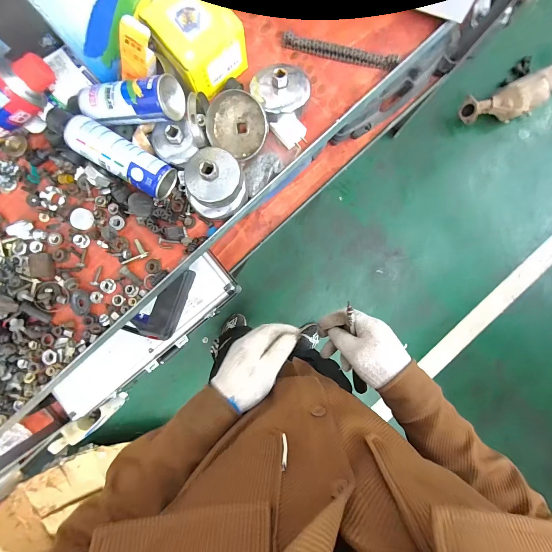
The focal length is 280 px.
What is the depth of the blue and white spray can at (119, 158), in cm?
41.6
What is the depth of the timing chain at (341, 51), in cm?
45.2
